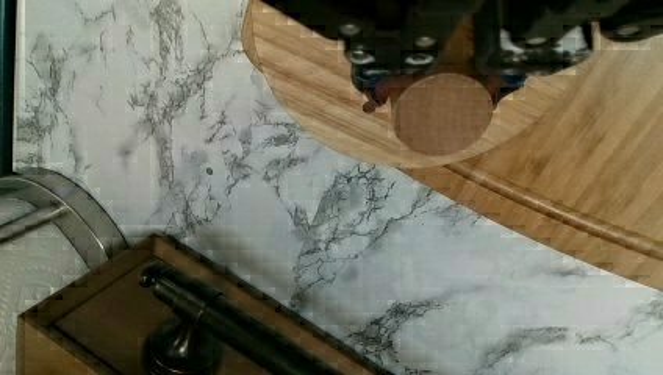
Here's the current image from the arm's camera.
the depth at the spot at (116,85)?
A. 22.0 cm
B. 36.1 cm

B

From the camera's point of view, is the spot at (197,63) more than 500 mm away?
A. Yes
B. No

B

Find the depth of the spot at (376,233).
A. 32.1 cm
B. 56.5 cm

A

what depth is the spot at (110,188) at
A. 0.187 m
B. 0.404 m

B

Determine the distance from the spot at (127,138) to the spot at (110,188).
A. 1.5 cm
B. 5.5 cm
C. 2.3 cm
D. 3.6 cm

B

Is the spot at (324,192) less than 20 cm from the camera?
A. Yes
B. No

B

